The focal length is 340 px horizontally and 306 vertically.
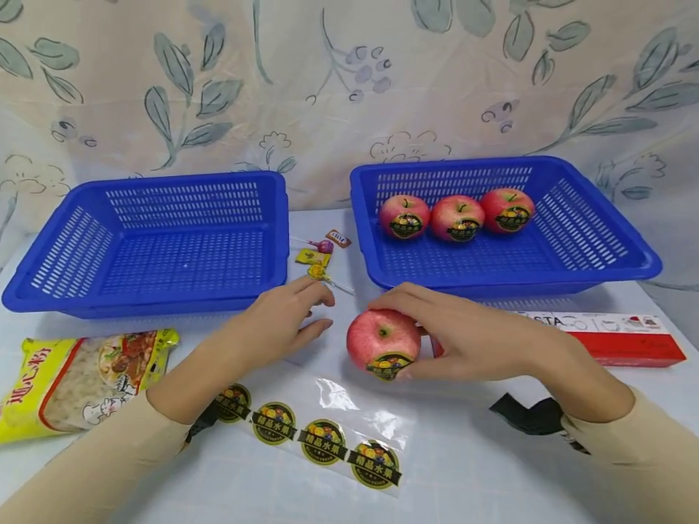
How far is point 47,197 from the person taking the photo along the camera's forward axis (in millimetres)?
513

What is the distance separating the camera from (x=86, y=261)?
1.606ft

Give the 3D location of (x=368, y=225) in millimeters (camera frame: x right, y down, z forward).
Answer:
(24, -55, 467)

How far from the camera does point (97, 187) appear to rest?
1.691ft

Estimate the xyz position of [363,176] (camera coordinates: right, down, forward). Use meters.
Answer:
(0.021, -0.150, 0.545)

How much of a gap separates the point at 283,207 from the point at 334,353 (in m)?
0.236

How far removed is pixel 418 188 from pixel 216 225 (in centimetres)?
36.4

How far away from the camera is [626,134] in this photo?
0.576m

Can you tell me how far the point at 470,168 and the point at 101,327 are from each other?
64.7cm

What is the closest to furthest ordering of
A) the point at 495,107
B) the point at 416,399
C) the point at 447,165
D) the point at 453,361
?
1. the point at 453,361
2. the point at 416,399
3. the point at 495,107
4. the point at 447,165

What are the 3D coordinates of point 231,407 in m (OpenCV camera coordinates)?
(-0.141, 0.193, 0.393)

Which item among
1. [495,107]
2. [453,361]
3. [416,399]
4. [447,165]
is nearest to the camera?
[453,361]

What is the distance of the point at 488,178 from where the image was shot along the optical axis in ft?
2.017

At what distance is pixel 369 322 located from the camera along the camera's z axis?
1.209ft

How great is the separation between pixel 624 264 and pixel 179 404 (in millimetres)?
555

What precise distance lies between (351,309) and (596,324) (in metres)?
0.308

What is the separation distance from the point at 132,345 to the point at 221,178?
31.8cm

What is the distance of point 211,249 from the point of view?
1.833 feet

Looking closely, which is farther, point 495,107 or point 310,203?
point 310,203

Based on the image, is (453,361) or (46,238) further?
(46,238)

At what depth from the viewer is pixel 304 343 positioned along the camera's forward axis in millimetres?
380

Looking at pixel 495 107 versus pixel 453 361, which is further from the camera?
pixel 495 107

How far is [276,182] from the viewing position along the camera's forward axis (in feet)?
1.721
